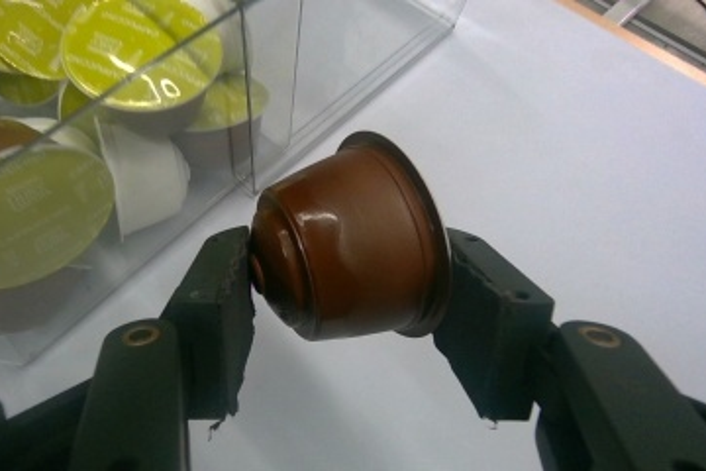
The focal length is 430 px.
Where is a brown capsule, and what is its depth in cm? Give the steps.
Position in the image: (350, 240)
Opposite edges: (252, 239), (444, 232)
Size in pixels = √((444 − 252)² + (239 − 232)²) = 192 px
Real size ≈ 4.0 cm
Distance = focal length × real size / size in pixels = 430 × 4.0 / 192 = 9.0 cm
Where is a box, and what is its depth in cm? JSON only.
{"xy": [275, 97], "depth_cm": 18.8}
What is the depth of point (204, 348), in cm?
7.2
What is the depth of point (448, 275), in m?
0.085
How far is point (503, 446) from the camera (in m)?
0.178
